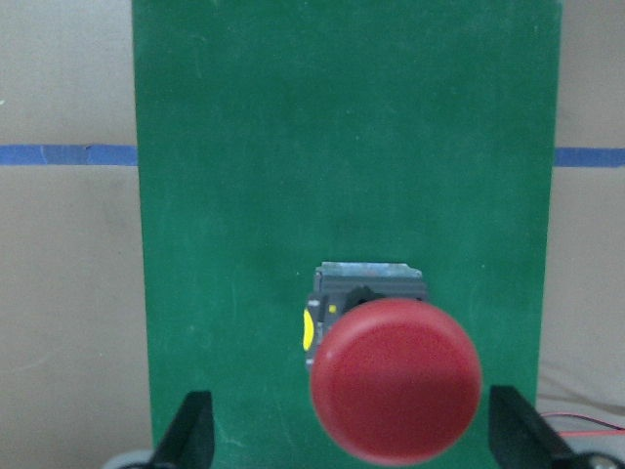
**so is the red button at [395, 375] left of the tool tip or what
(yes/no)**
no

